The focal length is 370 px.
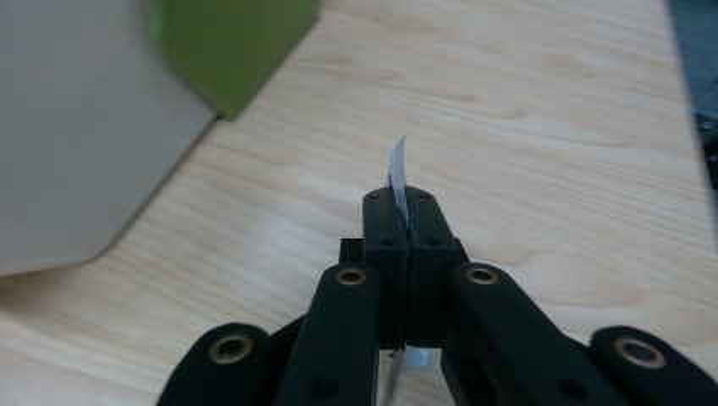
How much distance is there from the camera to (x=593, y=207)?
196mm

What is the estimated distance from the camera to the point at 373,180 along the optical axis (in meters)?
0.194

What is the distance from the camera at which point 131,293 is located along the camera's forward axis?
15.2cm

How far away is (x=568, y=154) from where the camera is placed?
0.706ft

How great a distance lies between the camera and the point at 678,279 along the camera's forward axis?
177mm

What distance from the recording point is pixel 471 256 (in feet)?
0.573

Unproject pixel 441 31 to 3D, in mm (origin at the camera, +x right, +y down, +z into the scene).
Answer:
(61, -127, 272)

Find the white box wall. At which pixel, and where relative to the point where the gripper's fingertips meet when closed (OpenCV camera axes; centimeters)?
(77, 127), offset (-10.5, -3.2, 1.3)

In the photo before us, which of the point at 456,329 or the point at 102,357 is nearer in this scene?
the point at 456,329

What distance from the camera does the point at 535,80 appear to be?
0.820 feet

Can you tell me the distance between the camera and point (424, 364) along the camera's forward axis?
0.454 feet

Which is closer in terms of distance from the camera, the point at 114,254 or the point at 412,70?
the point at 114,254

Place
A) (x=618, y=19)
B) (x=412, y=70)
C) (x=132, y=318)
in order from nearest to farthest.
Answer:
1. (x=132, y=318)
2. (x=412, y=70)
3. (x=618, y=19)

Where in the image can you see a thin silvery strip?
(398, 173)

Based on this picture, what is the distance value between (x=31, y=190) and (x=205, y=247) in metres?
0.065

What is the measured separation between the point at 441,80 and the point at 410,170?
80 mm

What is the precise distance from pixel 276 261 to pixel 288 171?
0.050m

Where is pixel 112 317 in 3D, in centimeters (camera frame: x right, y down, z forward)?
(-9.9, 4.6, 14.7)

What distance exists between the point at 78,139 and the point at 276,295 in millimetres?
93
